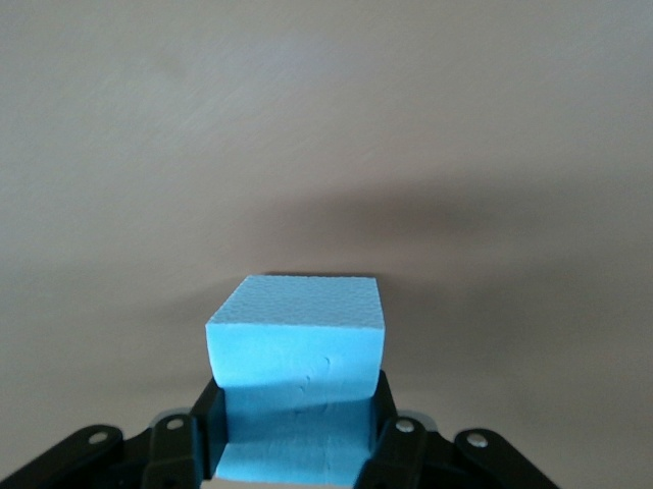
blue block (x, y) ... (296, 341)
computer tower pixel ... not in frame
the surface at (411, 220) z distance from camera ... 19.0 centimeters
the surface at (414, 56) depth value ... 17.4 centimeters
